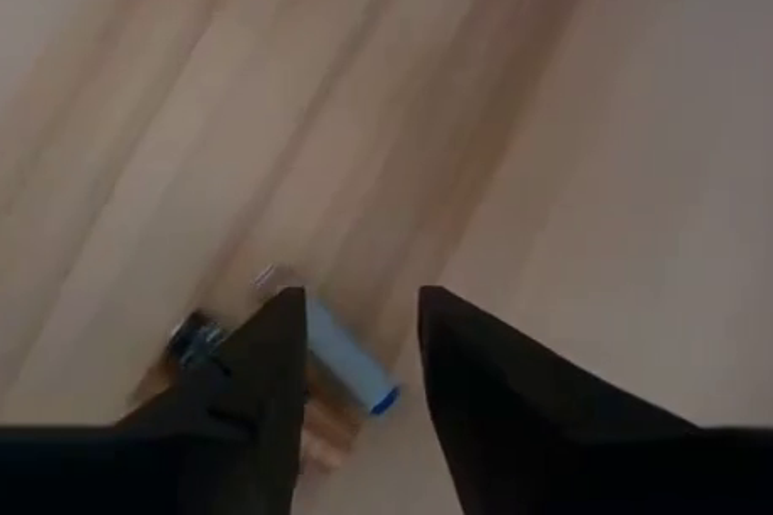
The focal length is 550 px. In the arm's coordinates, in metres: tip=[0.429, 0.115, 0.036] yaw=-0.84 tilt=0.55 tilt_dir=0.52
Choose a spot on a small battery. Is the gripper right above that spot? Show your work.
Small battery: pixel (343, 363)
Where the gripper would land: (336, 312)
Error right in the image: about 0.001 m
Error up in the image: about -0.011 m
Image right, in the arm's axes = (cos(yaw), sin(yaw)) = (cos(-0.84), sin(-0.84)) = (0.667, -0.745)
Image up, in the arm's axes = (-sin(yaw), cos(yaw)) = (0.745, 0.667)
Move = error right * image right + error up * image up = 0.001 * (0.667, -0.745) + (-0.011) * (0.745, 0.667) = (-0.008, -0.008) m
New position = tip + move = (0.429, 0.115) + (-0.008, -0.008) = (0.421, 0.107) m
Length of the move = sqrt((-0.008)^2 + (-0.008)^2) = 0.011 m
Lined up (within 0.02 m)? 0.011 < 0.02, so yes
